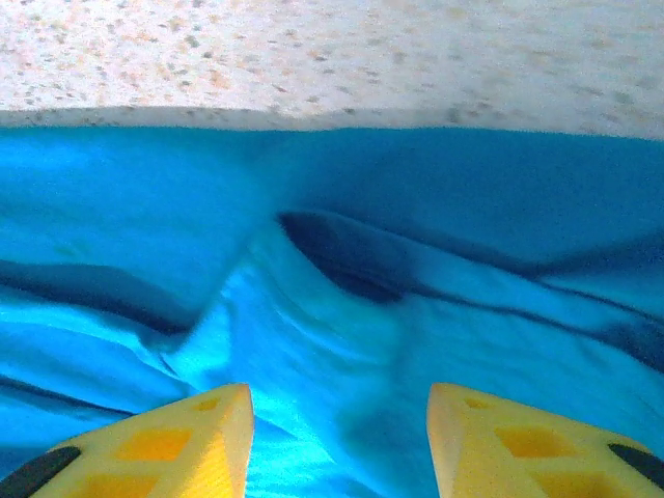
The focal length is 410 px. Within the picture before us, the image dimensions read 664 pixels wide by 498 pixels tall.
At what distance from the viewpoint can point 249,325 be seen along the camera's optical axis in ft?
0.443

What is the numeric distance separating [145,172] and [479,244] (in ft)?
0.417

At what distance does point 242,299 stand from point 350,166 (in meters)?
0.057

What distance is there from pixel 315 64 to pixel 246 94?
0.093 ft

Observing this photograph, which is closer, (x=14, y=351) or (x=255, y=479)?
(x=255, y=479)

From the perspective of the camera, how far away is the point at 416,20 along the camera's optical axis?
12.6 cm

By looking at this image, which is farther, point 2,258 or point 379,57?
point 2,258

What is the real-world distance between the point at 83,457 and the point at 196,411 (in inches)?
0.76

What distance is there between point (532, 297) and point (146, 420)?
111 mm

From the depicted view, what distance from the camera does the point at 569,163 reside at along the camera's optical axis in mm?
121

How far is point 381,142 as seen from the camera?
0.133 meters

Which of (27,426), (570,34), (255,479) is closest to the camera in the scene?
(570,34)

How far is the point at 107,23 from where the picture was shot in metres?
0.154

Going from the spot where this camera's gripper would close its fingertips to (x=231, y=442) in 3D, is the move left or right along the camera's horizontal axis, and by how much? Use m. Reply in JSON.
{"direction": "left", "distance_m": 0.021}

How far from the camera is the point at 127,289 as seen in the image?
0.597 feet

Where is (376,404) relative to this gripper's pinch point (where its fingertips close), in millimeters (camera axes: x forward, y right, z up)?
(41, 13, -15)

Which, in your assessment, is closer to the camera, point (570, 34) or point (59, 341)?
point (570, 34)

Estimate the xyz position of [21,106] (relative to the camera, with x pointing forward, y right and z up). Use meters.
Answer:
(0.176, -0.137, 0.064)

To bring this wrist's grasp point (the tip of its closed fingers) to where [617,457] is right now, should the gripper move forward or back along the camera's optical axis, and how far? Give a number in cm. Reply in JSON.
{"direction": "back", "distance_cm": 3.3}

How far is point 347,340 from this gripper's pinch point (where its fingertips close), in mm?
34

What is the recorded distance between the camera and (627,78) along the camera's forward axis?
0.381 feet

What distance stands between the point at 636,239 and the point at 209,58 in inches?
6.00

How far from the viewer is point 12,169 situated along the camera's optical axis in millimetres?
180

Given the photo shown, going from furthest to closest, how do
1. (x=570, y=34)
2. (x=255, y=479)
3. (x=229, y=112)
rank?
(x=255, y=479)
(x=229, y=112)
(x=570, y=34)

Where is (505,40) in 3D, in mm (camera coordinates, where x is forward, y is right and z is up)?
(122, 52, 64)

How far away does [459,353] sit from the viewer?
134 mm

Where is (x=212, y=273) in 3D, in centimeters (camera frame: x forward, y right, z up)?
(16.4, -4.9, -0.8)
